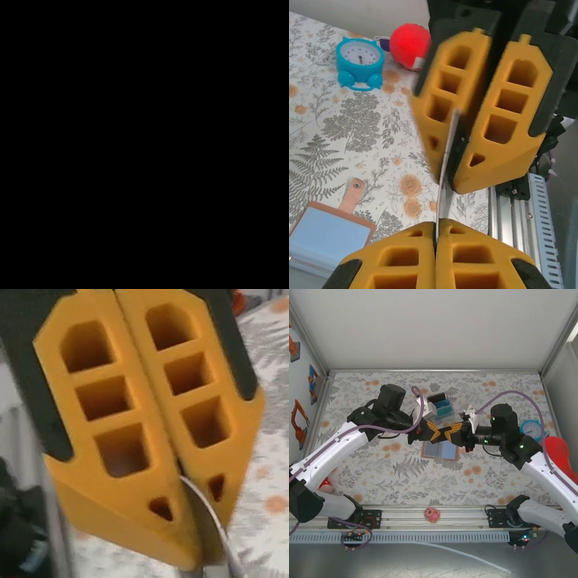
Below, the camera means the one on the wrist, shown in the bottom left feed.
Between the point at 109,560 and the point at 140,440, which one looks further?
the point at 109,560

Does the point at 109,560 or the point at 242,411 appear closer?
the point at 242,411

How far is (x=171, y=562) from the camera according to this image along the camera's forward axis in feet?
0.376

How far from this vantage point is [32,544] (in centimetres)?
52.0

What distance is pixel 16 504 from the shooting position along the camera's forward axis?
0.511 m

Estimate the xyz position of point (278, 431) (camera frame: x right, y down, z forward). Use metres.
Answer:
(0.148, -0.003, 0.520)

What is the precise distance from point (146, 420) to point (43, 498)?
520 millimetres

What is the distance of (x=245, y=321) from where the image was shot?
0.700m

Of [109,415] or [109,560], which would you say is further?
[109,560]

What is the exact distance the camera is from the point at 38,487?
2.057ft

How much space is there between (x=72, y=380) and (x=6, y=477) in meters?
0.408

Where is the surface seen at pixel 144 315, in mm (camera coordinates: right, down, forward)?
(0, -26, 110)

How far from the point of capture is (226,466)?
10.9 centimetres

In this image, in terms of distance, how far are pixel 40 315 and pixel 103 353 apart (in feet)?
0.053

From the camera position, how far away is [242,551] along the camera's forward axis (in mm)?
436

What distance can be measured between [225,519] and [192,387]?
0.033m

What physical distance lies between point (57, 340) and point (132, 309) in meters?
0.018

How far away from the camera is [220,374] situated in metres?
0.111

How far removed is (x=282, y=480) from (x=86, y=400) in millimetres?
396

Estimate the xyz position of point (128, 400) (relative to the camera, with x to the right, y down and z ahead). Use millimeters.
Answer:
(-3, -7, 110)

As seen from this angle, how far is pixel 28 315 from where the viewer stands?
0.350 ft
